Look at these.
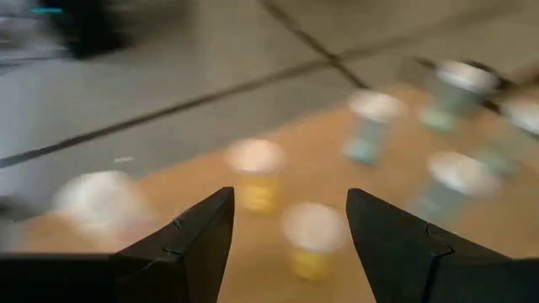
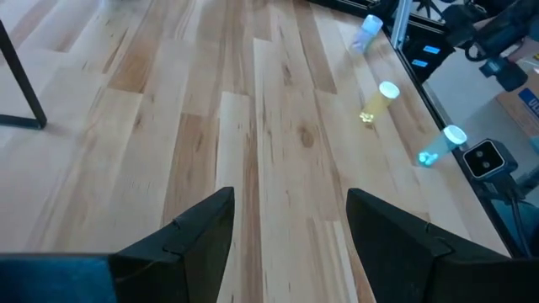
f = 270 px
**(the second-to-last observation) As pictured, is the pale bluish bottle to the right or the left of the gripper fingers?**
right

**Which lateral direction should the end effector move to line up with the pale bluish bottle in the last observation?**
right

